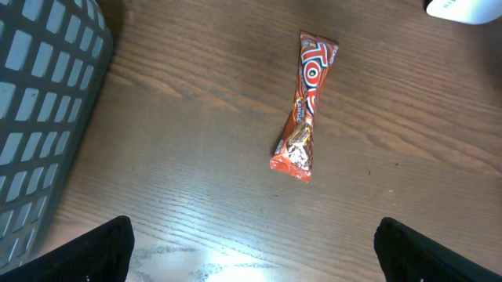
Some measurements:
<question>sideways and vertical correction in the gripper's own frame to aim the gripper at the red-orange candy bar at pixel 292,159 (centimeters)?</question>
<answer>Shift 4.7 cm to the right and 8.0 cm down.</answer>
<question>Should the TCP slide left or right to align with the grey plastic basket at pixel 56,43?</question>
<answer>The grey plastic basket at pixel 56,43? left.</answer>
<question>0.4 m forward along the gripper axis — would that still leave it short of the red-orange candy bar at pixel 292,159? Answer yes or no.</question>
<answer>no</answer>
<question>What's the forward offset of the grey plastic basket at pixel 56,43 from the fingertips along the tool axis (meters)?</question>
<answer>About 0.146 m.</answer>
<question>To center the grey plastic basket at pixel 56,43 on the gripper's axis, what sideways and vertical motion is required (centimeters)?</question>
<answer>To center the grey plastic basket at pixel 56,43 on the tool axis, the gripper moves 15.7 cm to the left and 5.4 cm up.</answer>
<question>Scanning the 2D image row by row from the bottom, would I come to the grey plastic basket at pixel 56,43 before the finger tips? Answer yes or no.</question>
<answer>No.</answer>
